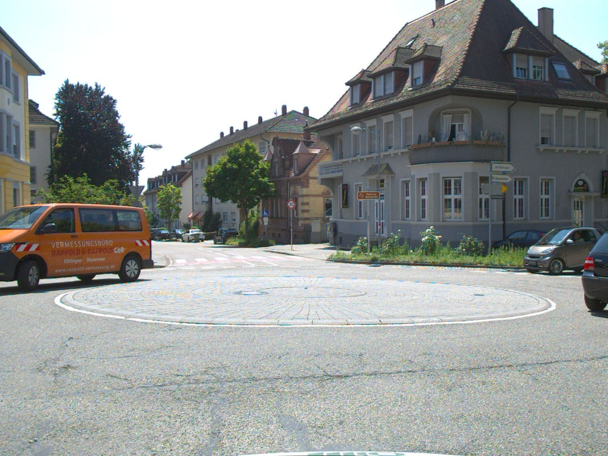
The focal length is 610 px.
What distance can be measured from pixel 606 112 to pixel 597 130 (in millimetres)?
2217

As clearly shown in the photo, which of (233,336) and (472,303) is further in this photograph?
(472,303)

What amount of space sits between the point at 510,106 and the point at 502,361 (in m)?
28.9

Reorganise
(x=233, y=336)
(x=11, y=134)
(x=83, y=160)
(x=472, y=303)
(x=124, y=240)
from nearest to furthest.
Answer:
1. (x=233, y=336)
2. (x=472, y=303)
3. (x=124, y=240)
4. (x=11, y=134)
5. (x=83, y=160)

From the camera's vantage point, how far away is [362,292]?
1339 cm

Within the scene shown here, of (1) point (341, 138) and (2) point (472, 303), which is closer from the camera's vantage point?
(2) point (472, 303)

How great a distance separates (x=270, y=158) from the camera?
60.6m

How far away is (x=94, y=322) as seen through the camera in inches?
365

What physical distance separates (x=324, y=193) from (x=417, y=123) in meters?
19.6

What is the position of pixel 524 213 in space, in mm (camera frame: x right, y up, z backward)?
(12367, 770, -33994)

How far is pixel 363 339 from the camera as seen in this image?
7420mm

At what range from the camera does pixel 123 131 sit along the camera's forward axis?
55987 millimetres

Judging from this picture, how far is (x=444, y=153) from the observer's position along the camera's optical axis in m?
31.6

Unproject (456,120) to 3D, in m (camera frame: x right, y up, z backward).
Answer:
(8.36, 5.61, -33.26)

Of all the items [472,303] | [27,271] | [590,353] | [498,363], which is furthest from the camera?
[27,271]

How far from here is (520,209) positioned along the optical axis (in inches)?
1335

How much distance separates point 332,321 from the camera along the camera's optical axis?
8598 mm

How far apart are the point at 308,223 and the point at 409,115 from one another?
63.5 ft

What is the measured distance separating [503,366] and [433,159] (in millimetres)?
26453

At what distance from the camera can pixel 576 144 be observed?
116ft

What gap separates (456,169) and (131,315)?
81.1ft

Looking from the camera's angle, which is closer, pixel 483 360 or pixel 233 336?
pixel 483 360

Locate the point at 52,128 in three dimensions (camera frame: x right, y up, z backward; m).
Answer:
(-21.71, 8.19, -53.60)
